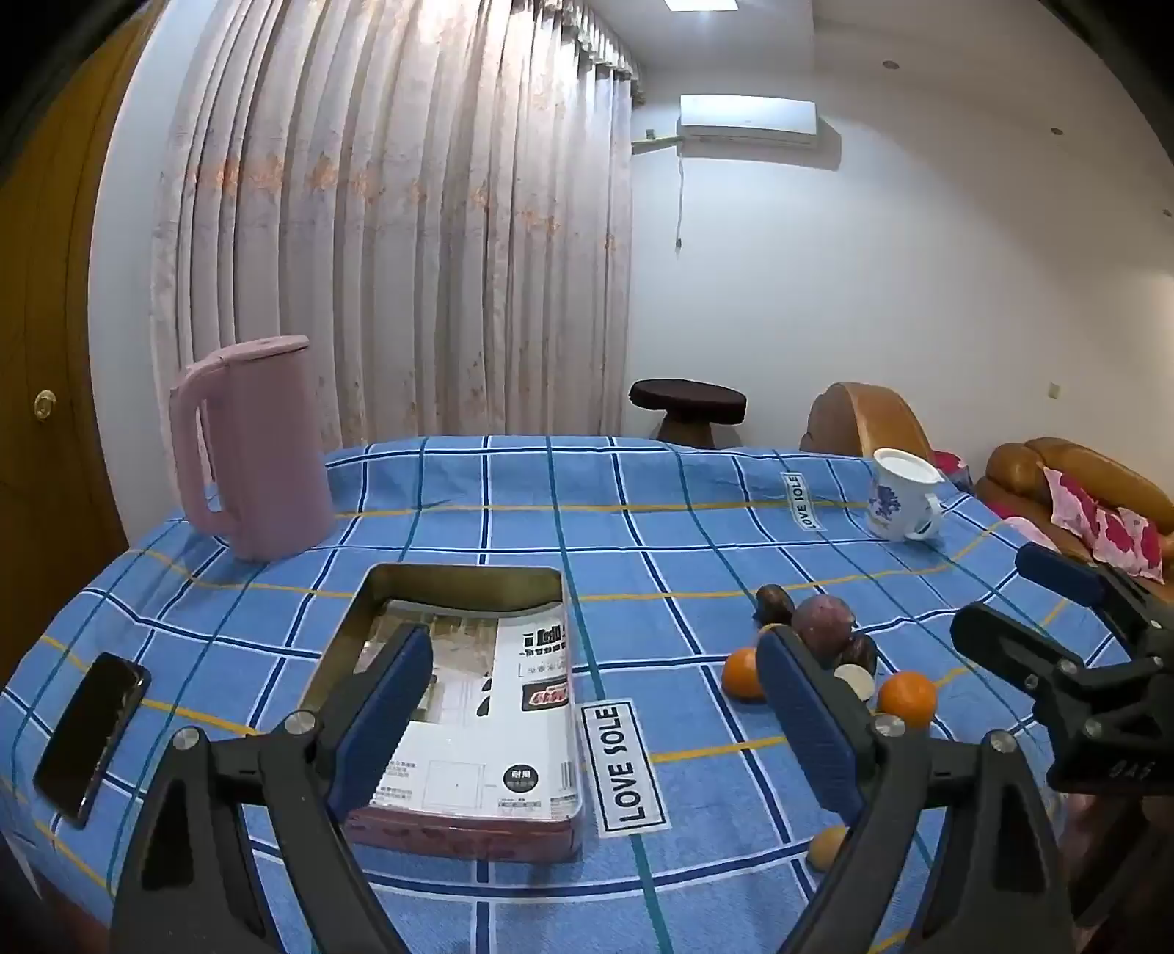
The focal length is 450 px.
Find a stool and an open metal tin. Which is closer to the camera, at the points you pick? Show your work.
Stool: pixel (686, 408), depth ≈ 216.6 cm
Open metal tin: pixel (469, 690), depth ≈ 26.8 cm
Compare the depths: 26.8 < 216.6
Closer to the camera: open metal tin
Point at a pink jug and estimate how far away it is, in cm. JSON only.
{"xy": [249, 456], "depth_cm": 33.8}
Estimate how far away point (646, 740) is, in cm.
24.2
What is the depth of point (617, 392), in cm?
268.4
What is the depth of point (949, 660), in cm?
27.6
